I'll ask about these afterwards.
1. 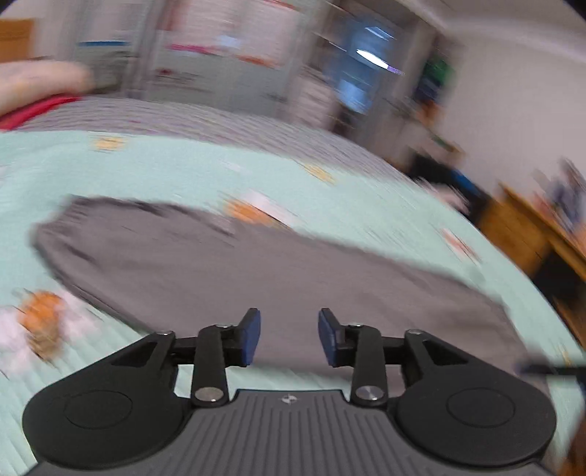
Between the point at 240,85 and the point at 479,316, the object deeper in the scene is the point at 240,85.
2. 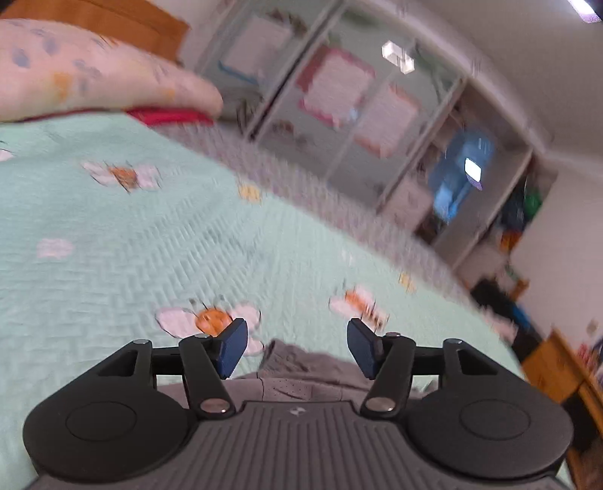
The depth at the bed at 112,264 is 0.3 m.
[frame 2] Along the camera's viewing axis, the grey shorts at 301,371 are 0.3 m out.
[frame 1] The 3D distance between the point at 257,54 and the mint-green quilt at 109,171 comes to 2.1 m.
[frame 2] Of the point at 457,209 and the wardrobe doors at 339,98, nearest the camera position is the wardrobe doors at 339,98.
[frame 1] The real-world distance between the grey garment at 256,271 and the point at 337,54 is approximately 3.2 m.
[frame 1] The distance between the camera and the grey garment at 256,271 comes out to 0.3 m.
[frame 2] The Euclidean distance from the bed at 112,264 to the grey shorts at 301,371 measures 0.3 m.
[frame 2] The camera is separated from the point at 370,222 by 1.4 m.
